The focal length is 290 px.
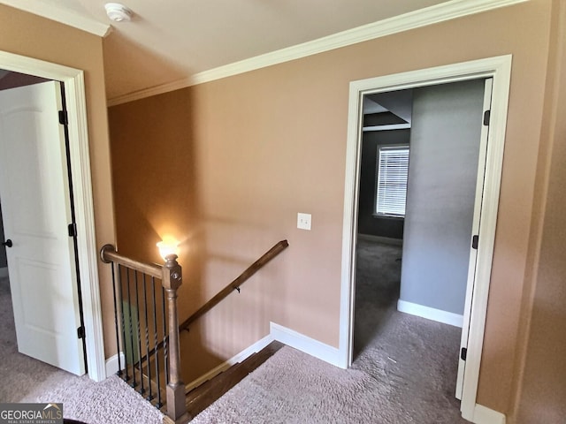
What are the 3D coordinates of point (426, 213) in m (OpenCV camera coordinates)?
(1.48, 0.01, 3.03)

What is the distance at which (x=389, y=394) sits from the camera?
1.98m

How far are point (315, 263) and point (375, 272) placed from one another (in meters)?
2.62

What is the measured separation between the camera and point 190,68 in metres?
2.71

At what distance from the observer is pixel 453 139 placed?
2764 mm

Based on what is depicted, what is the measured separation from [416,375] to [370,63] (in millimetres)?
2258

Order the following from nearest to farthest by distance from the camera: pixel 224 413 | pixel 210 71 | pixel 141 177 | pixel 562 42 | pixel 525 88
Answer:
pixel 562 42 → pixel 525 88 → pixel 224 413 → pixel 210 71 → pixel 141 177

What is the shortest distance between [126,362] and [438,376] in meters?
2.33

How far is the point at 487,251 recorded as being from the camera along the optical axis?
166cm

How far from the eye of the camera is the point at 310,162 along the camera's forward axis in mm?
2287

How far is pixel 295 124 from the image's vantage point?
2.33 m

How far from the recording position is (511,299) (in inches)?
64.0

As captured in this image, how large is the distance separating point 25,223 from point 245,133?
179 centimetres

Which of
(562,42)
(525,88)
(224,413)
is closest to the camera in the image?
(562,42)

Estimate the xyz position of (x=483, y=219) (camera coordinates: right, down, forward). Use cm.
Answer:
(114, 4, 167)

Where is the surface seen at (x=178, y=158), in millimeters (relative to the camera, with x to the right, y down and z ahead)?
(-1149, -586, 3221)

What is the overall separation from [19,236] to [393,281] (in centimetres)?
418

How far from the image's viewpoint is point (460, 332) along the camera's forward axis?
2807 mm

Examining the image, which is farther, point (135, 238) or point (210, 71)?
point (135, 238)

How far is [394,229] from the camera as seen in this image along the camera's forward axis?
646cm

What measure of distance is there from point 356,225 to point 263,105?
49.9 inches

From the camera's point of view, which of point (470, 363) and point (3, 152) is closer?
point (470, 363)

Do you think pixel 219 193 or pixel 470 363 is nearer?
pixel 470 363
